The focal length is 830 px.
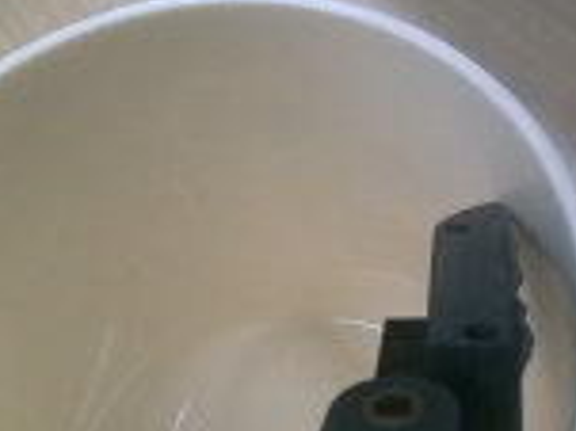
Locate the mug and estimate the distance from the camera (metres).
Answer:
(135, 341), 0.174 metres

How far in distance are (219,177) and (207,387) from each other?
1.95 inches

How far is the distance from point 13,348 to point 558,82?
0.449 ft

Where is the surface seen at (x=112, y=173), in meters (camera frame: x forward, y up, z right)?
(0.147, 0.007, -0.028)

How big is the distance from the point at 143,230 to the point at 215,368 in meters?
0.039

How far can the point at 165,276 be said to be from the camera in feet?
0.565

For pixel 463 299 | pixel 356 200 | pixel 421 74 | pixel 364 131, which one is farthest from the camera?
pixel 356 200

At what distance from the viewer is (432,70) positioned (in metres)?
0.109

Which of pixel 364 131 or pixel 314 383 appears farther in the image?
pixel 314 383

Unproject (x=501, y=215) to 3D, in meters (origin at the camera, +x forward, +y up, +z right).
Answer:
(0.104, 0.000, 0.027)

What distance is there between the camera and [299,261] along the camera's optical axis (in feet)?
0.579

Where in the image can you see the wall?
(574,341)

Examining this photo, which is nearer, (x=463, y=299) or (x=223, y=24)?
(x=463, y=299)

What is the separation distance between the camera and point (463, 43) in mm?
217

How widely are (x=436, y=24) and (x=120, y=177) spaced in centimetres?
11.1

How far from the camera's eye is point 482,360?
0.074 meters

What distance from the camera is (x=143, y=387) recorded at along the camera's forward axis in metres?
0.177

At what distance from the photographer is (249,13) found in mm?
120

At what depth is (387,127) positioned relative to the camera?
13.3 centimetres
